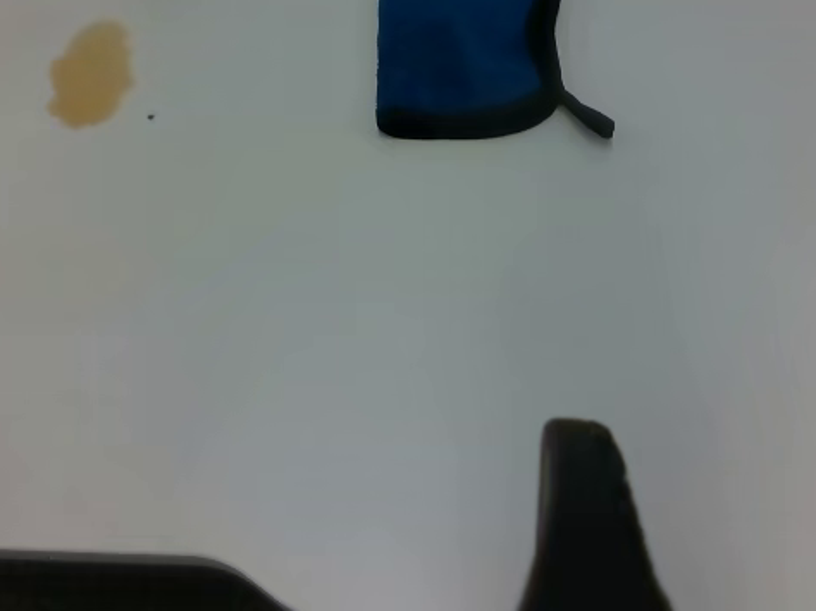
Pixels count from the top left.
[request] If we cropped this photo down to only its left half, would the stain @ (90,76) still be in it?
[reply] yes
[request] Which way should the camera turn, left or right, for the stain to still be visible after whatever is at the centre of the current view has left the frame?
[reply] left
